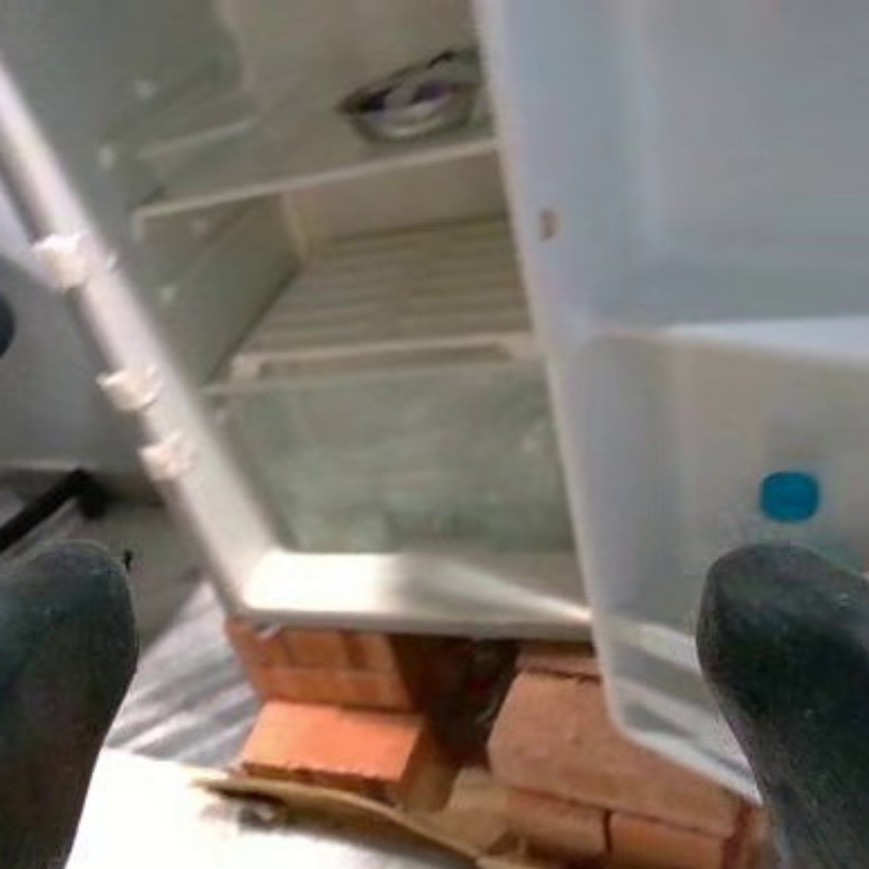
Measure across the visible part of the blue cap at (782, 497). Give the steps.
Real span ≈ 3.1 cm
Edges: (762, 497), (820, 497)
Span in pixels = 820 - 762 = 58 px
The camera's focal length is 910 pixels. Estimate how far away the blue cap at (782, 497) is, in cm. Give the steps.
Depth = focal length * real span / span in pixels = 910 * 3.1 / 58 = 48.6 cm
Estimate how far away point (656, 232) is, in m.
0.475
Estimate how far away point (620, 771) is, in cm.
77.2
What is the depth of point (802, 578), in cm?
8.4
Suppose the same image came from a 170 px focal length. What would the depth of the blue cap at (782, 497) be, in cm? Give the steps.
Depth = focal length * real span / span in pixels = 170 * 3.1 / 58 = 9.1 cm
